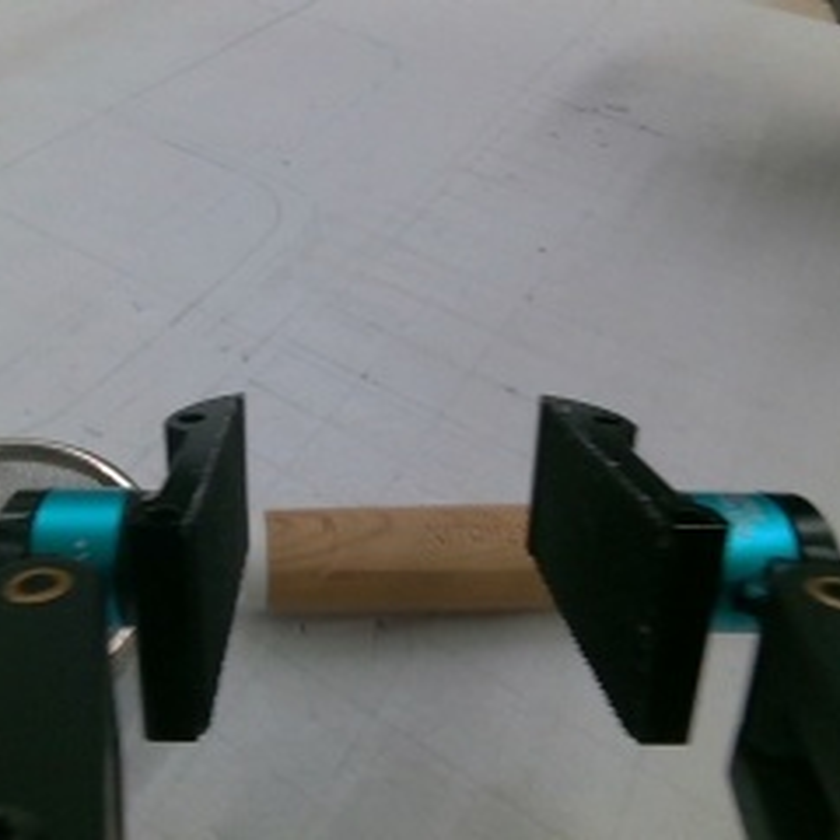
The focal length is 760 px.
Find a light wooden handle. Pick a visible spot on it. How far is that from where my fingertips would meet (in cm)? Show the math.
Where the fingertips would meet: at (383, 470), depth ≈ 11.4 cm
Light wooden handle: at (383, 561), depth ≈ 15.2 cm
Ahead = object depth - fingertip depth = 15.2 - 11.4 = 3.8 cm
Right of the fingertips ≈ 0.3 cm
Down from the fingertips ≈ 2.1 cm
Straight-line distance = √(ahead² + right² + down²) = √(3.8² + 0.3² + 2.1²) = 4.4 cm
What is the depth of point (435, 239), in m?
0.256
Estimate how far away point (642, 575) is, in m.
0.077
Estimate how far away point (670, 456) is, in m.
0.200
